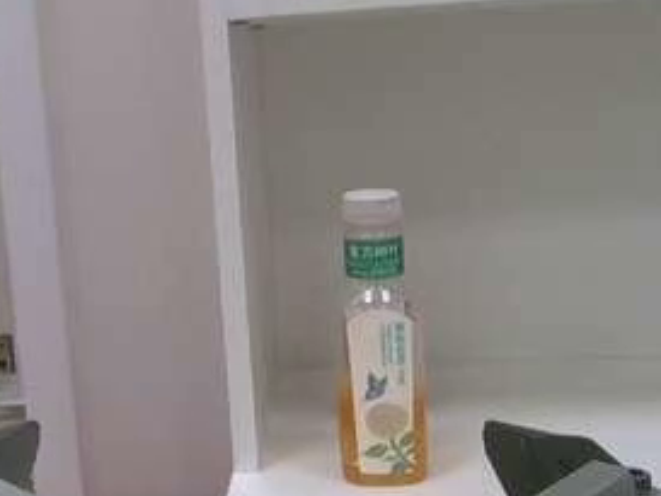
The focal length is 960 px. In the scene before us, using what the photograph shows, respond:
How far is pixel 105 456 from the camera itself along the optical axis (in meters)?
0.965

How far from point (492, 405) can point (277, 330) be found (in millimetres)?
217

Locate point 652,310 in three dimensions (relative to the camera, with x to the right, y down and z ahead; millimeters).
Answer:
(294, 58, 922)

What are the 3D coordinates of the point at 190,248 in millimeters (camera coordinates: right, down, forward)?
(-137, 0, 918)

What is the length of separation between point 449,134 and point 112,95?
0.317 meters

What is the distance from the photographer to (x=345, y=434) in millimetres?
681

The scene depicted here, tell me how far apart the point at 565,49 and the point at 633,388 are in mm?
301

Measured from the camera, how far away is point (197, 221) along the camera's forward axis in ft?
2.994

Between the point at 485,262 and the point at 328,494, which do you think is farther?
the point at 485,262

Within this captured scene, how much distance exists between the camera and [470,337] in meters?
0.930

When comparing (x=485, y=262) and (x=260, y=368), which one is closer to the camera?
(x=260, y=368)

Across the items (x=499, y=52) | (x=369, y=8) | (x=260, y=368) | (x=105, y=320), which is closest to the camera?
(x=369, y=8)

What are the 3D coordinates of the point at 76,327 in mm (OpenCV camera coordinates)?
(-256, 81, 939)

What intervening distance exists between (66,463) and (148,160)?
0.323 meters

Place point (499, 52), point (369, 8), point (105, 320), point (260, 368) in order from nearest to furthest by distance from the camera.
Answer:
1. point (369, 8)
2. point (260, 368)
3. point (499, 52)
4. point (105, 320)

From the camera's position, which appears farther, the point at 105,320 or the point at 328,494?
the point at 105,320

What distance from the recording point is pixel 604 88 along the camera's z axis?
88.0 cm

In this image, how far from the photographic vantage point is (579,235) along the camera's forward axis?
0.908 m

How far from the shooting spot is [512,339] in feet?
3.051

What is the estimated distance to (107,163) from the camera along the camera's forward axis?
903 millimetres

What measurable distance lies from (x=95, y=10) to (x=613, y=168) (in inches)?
19.61

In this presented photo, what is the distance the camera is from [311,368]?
3.064ft

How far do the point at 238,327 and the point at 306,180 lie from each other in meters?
0.254
